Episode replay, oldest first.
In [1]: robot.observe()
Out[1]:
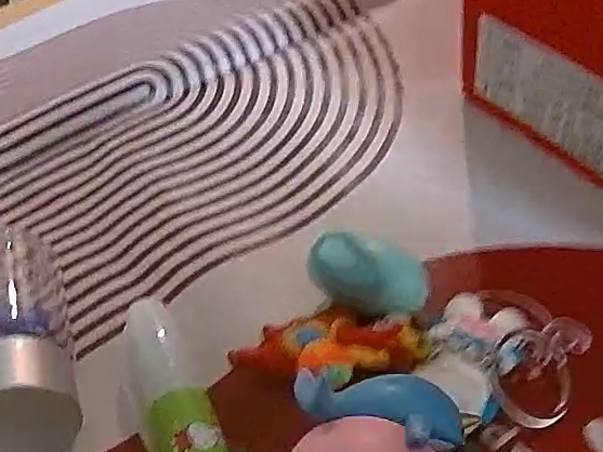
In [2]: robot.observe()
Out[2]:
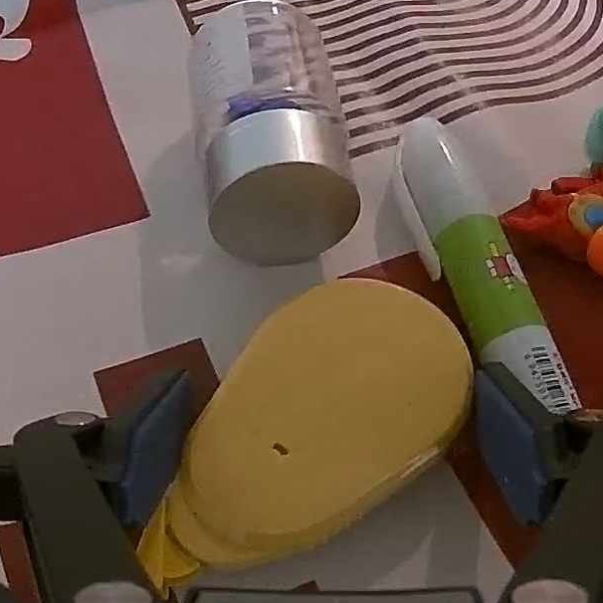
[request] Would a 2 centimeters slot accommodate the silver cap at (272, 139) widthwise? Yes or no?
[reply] no
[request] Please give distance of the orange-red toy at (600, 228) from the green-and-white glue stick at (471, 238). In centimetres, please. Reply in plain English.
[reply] roughly 3.6 centimeters
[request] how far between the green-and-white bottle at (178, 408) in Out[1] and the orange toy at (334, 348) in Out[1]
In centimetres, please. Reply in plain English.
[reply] Looks like 4.9 centimeters.
